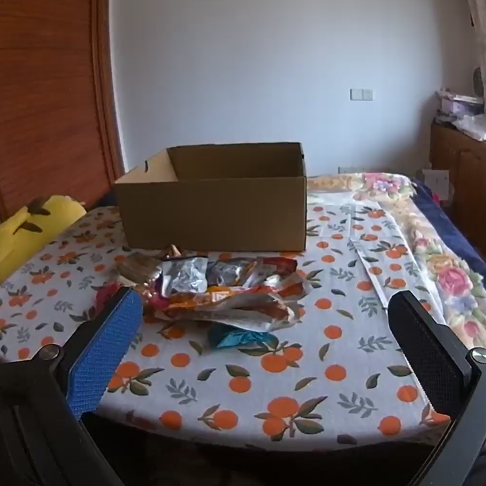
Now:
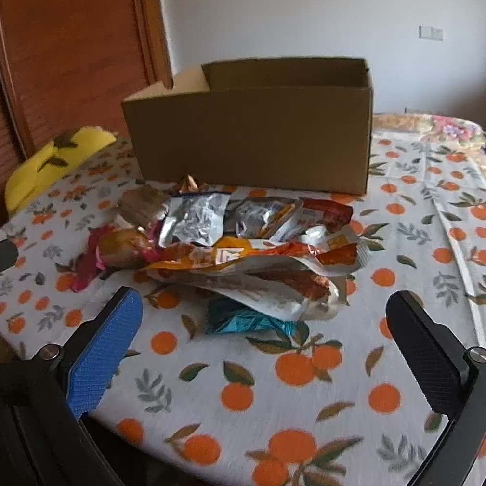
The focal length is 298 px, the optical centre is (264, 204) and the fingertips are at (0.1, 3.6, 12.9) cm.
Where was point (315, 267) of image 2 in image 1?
[277, 298]
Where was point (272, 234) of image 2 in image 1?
[243, 282]
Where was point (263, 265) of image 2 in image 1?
[243, 301]
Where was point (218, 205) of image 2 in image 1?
[201, 266]
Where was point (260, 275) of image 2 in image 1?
[242, 308]
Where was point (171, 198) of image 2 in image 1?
[162, 262]
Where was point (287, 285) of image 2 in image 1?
[260, 312]
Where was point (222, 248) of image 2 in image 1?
[215, 292]
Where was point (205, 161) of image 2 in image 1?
[183, 233]
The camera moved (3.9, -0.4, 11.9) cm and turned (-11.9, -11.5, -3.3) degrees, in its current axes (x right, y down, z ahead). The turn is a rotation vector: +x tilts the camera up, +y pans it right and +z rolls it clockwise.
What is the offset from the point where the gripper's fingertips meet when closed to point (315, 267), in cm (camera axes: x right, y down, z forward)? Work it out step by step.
Match in image 1: (277, 298)
Lens distortion: too large to triangulate
Depth by eye ≈ 20.6 cm
Right of the camera ≈ 3.6 cm
Down from the camera ≈ 4.5 cm
From the fingertips = (right, down, depth) - fingertips = (3.6, 4.5, 20.6) - (0.1, 3.6, 12.9) = (3.5, 0.9, 7.7) cm
Would closing now pinch that exact spot? no
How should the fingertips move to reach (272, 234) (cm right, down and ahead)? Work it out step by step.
Match in image 1: (243, 282)
Lens distortion: small
Corrected for the turn = (243, 282) rotated by (11.9, 11.5, 3.3) degrees = (300, 219)
Disparity in x = 300 - 272 = 28 px
Pixels from centre = 300 - 264 = 36 px
Depth = (focal length * move right - pixels from centre * move ahead) / disparity = (298 * 3.9 - 36 * 11.9) / 28 = (1162.2 - 428.4) / 28 = 733.8 / 28 = 26.2 cm
Right of the camera = (x - centre x) * depth / focal length = (272 - 264) * 26.2 / 298 = 0.7 cm
Down from the camera = (y - centre y) * depth / focal length = (234 - 204) * 26.2 / 298 = 2.6 cm
From the fingertips = (right, down, depth) - fingertips = (0.7, 2.6, 26.2) - (0.1, 3.6, 12.9) = (0.6, -1.0, 13.3) cm
Would closing now pinch that exact spot? no
